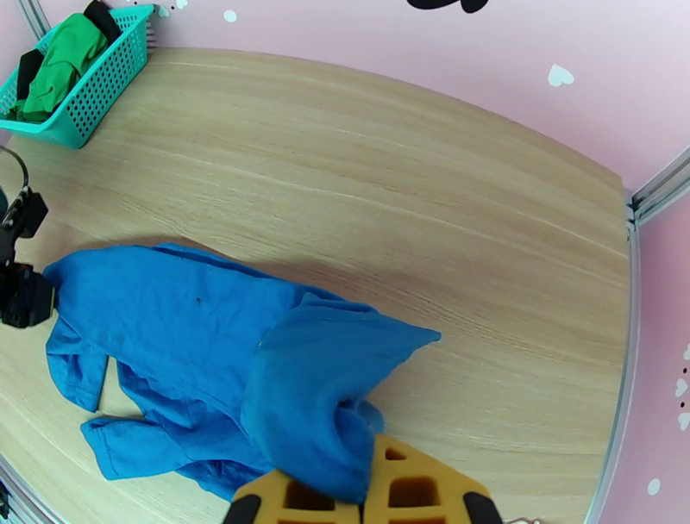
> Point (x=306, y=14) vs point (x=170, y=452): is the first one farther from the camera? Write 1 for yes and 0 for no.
1
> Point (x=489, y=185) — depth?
Somewhere near 396 millimetres.
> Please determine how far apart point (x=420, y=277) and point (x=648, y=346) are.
approx 366 millimetres
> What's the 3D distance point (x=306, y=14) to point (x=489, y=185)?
approx 318 millimetres
